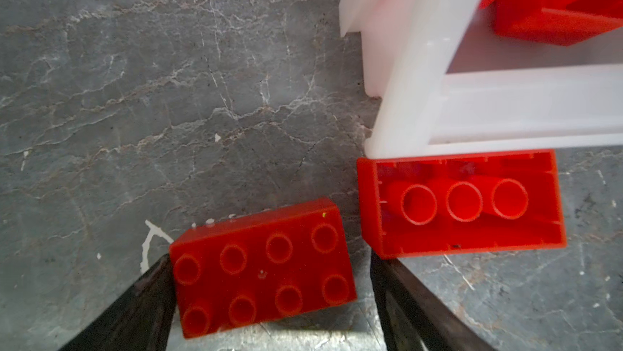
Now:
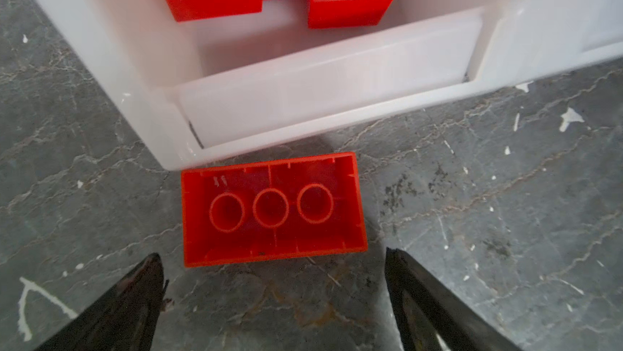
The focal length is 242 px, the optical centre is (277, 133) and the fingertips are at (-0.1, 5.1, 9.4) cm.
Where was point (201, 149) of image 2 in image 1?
[427, 144]
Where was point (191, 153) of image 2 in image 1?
[417, 148]
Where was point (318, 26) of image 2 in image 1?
[507, 33]
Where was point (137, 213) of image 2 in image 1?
[275, 179]
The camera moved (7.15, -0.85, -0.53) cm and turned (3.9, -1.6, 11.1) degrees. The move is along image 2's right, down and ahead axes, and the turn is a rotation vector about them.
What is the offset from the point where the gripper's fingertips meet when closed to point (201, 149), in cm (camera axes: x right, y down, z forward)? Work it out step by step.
Match in image 1: (427, 144)
Lens distortion: small
Corrected for the turn = (427, 144) rotated by (-3.9, 1.6, -11.1) degrees = (438, 130)
Parallax in x = 438 - 201 = 237 px
Pixels from centre = 438 - 277 = 161 px
Depth = (focal length × move right - pixels from centre × move ahead) / parallax = (242 × 7.15 - 161 × (-0.53)) / 237 = (1730.3 - (-85.33)) / 237 = 1815.63 / 237 = 7.7 cm
Right of the camera = (x - centre x) × depth / focal length = (201 - 277) × 7.7 / 242 = -2.4 cm
Down from the camera = (y - centre y) × depth / focal length = (149 - 133) × 7.7 / 242 = 0.5 cm
Offset = (right, down, depth) - fingertips = (-2.4, 0.5, 7.7) - (-0.1, 5.1, 9.4) = (-2.3, -4.6, -1.7) cm
Between the fingers? no
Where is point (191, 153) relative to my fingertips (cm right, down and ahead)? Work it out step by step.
Match in image 1: (417, 148)
Lens distortion: small
Corrected for the turn = (417, 148) rotated by (-3.9, 1.6, -11.1) degrees = (428, 136)
Parallax in x = 428 - 191 = 237 px
Pixels from centre = 428 - 277 = 151 px
Depth = (focal length × move right - pixels from centre × move ahead) / parallax = (242 × 7.15 - 151 × (-0.53)) / 237 = (1730.3 - (-80.03)) / 237 = 1810.33 / 237 = 7.6 cm
Right of the camera = (x - centre x) × depth / focal length = (191 - 277) × 7.6 / 242 = -2.7 cm
Down from the camera = (y - centre y) × depth / focal length = (153 - 133) × 7.6 / 242 = 0.6 cm
Offset = (right, down, depth) - fingertips = (-2.7, 0.6, 7.6) - (-0.1, 5.1, 9.4) = (-2.6, -4.5, -1.8) cm
Between the fingers? no
